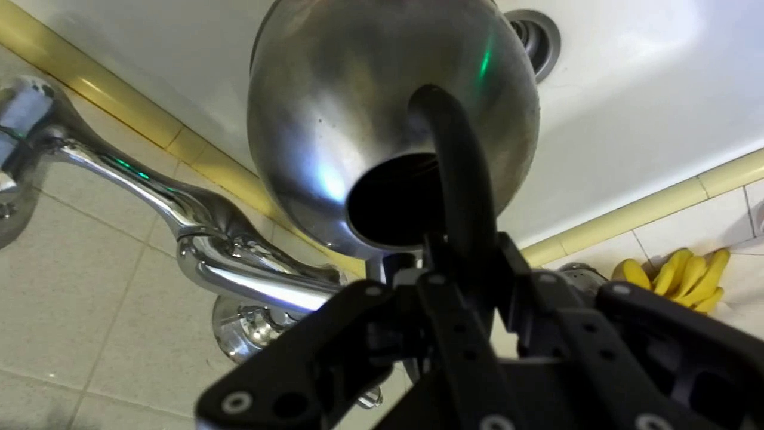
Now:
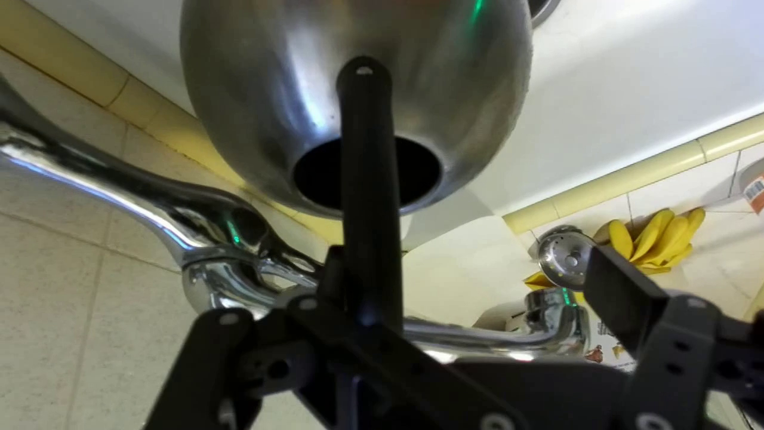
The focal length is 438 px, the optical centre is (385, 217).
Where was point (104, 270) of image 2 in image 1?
[143, 259]
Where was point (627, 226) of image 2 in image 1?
[644, 266]
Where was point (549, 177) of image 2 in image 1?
[554, 216]
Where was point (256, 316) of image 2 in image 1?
[222, 277]
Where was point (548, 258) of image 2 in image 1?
hidden
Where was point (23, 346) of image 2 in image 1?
[78, 299]
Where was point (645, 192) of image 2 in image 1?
[653, 230]
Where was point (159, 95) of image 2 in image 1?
[203, 140]
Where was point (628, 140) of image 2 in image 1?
[628, 179]
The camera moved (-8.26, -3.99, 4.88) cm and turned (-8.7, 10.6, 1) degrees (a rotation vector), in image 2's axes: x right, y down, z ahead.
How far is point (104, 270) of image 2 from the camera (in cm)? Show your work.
In image 1: (143, 259)
Lens distortion: small
Without the rotation = (143, 259) rotated by (8.7, -10.6, -1) degrees = (25, 199)
Disparity in x = 25 − 104 = -79 px
Pixels from centre = 25 − 385 = -360 px
Depth = (focal length × move right − pixels from centre × move ahead) ÷ disparity = (438 × (-8.26) − (-360) × 4.88) ÷ (-79) = (-3617.88 − (-1756.8)) ÷ (-79) = -1861.08 ÷ (-79) = 23.6 cm
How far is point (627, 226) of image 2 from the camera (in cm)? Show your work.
In image 1: (644, 266)
Lens distortion: small
Without the rotation = (644, 266) rotated by (8.7, -10.6, -1) degrees = (544, 194)
Disparity in x = 544 − 627 = -83 px
Pixels from centre = 544 − 385 = 159 px
Depth = (focal length × move right − pixels from centre × move ahead) ÷ disparity = (438 × (-8.26) − 159 × 4.88) ÷ (-83) = (-3617.88 − 775.92) ÷ (-83) = -4393.8 ÷ (-83) = 52.9 cm
